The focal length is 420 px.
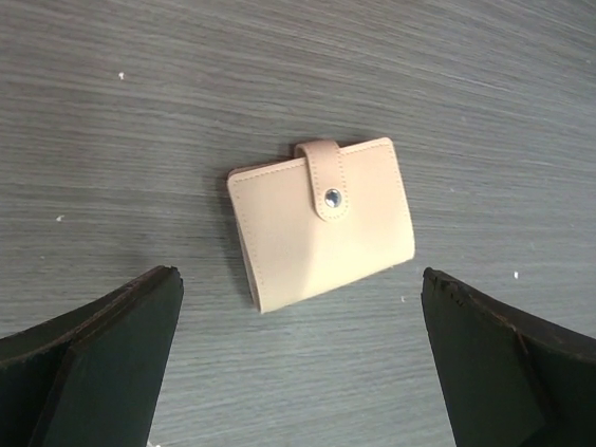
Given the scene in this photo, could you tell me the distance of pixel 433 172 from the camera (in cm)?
28.2

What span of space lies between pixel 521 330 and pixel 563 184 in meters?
0.318

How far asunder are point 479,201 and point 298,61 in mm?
166

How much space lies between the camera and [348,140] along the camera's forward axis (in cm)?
25.2

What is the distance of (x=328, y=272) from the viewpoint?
8.89 inches

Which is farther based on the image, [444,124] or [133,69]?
[444,124]

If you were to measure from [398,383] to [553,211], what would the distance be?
19.8 cm

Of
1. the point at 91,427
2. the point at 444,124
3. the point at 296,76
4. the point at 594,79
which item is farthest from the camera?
the point at 594,79

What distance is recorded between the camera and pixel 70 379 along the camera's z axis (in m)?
0.081

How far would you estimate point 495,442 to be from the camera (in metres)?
0.091

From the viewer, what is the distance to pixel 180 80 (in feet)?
0.688

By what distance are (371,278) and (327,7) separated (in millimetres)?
166

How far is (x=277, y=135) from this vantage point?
0.763 ft

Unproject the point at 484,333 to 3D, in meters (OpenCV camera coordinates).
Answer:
(0.044, 0.026, 0.097)

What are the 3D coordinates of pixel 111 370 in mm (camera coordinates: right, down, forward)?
(-44, 34, 97)

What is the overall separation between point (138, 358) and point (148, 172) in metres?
0.114

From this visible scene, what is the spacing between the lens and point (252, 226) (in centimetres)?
20.7

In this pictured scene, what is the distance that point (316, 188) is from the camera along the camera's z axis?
0.714ft

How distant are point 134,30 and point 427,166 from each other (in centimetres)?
19.2

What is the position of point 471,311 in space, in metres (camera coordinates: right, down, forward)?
(0.044, 0.022, 0.104)

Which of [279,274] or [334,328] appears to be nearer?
[279,274]

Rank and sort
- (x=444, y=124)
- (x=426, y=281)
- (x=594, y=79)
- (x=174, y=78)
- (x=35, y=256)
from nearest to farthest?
(x=426, y=281) → (x=35, y=256) → (x=174, y=78) → (x=444, y=124) → (x=594, y=79)

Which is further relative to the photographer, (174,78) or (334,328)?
(334,328)
